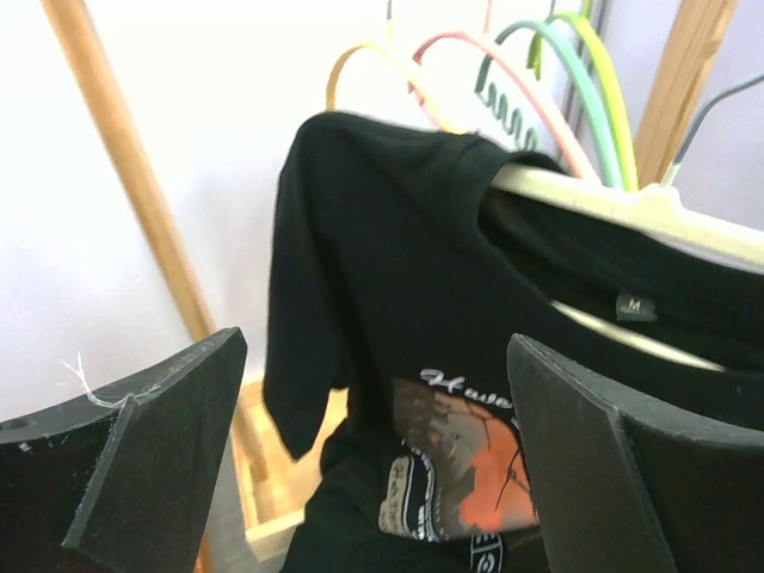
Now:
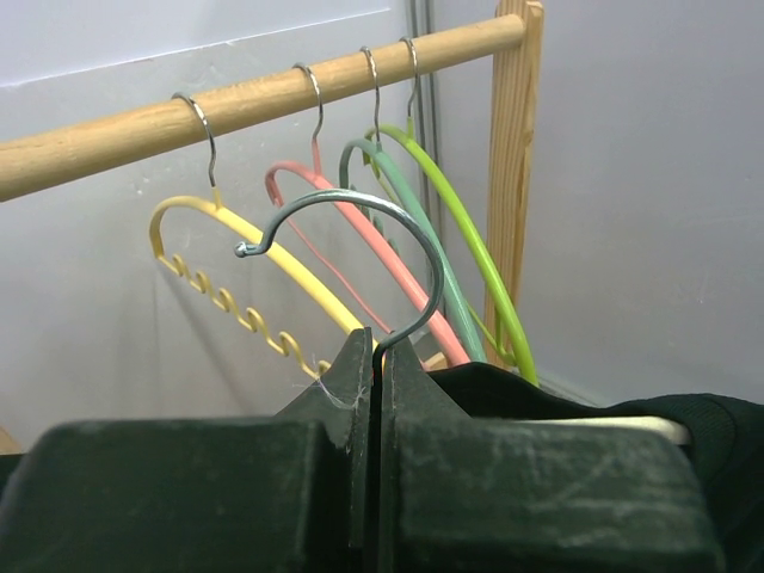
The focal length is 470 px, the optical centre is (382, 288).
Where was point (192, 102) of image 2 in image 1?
out of view
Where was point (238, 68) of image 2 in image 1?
out of view
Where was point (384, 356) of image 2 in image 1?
on the gripper
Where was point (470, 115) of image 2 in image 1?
[640, 38]
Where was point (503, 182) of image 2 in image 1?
[665, 100]
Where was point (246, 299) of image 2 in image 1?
hidden
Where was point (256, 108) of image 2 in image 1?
out of view
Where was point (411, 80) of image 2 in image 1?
out of view
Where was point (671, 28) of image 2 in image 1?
out of view
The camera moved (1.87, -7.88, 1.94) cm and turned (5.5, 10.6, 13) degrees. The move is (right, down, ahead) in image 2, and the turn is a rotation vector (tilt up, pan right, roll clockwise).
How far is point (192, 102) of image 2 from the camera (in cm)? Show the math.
In image 1: out of view, so can't triangulate
Depth by eye ≈ 28.5 cm
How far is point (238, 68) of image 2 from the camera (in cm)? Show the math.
In image 1: out of view, so can't triangulate
Depth by eye ≈ 53.6 cm
